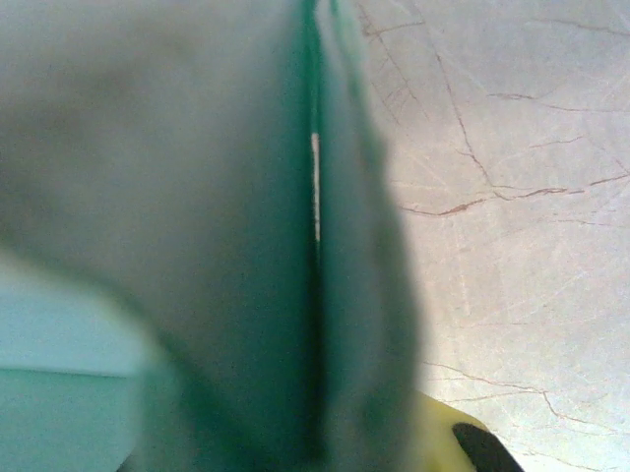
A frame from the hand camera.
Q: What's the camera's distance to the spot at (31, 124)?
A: about 102 mm
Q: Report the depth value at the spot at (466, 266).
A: about 119 mm
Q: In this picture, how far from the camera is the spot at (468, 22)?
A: about 88 mm
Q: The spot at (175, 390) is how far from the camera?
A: about 136 mm
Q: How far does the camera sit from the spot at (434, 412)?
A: about 68 mm
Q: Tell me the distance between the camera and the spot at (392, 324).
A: about 130 mm
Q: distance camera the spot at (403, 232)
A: about 114 mm
